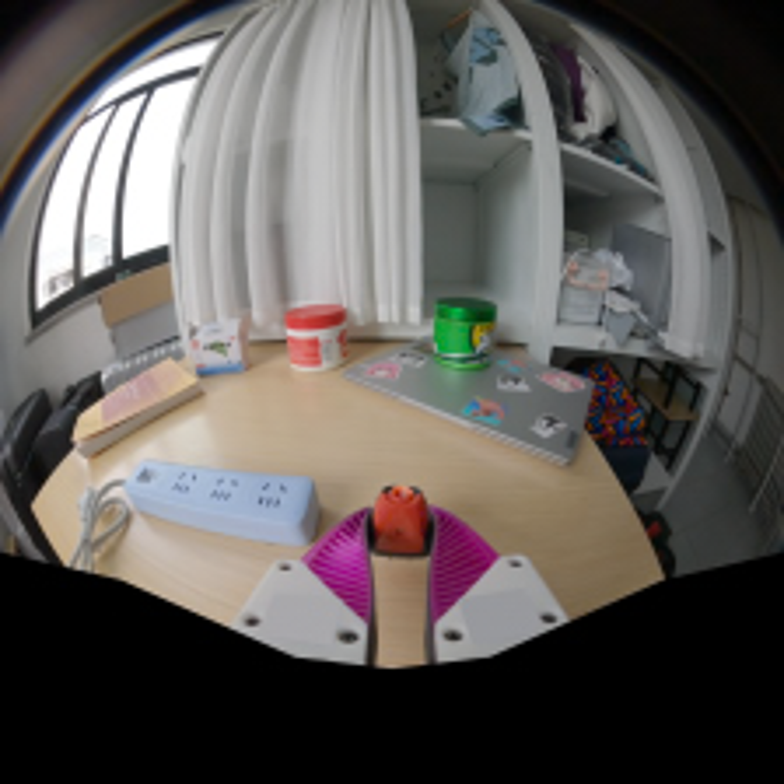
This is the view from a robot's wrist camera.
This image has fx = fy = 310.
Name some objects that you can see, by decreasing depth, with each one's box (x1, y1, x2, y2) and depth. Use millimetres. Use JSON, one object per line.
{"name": "colorful bag", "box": [581, 360, 648, 444], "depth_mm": 633}
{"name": "clear plastic bin", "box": [556, 252, 609, 326], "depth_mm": 504}
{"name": "small white box", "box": [189, 318, 248, 374], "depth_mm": 453}
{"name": "white jar with red lid", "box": [287, 304, 346, 371], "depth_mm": 435}
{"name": "green jar", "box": [434, 298, 497, 371], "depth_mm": 393}
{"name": "silver laptop", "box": [343, 340, 592, 466], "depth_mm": 342}
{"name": "white power strip", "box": [126, 462, 318, 546], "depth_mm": 187}

